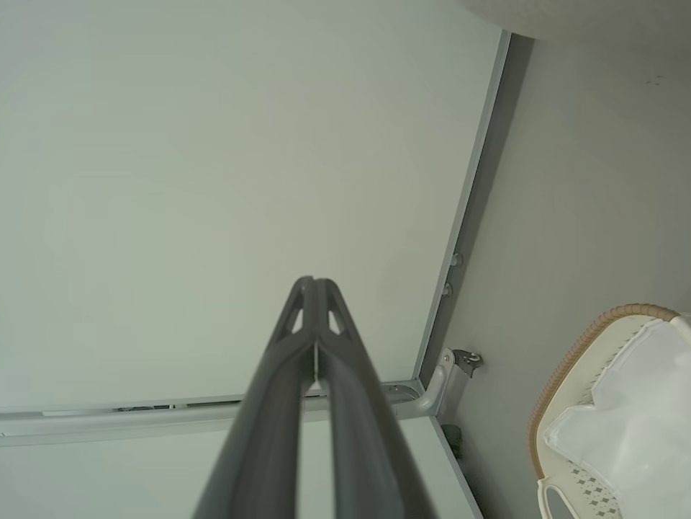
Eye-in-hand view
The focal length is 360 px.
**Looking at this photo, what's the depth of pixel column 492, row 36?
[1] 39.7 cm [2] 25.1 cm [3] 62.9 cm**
3

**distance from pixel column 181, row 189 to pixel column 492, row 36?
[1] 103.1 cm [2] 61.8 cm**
2

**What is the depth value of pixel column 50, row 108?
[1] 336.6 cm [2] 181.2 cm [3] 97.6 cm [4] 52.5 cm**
4

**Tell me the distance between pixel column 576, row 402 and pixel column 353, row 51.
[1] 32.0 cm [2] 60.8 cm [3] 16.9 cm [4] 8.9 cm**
2

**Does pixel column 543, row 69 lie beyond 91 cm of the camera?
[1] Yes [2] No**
2

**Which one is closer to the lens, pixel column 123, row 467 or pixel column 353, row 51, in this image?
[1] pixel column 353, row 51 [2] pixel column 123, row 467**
1

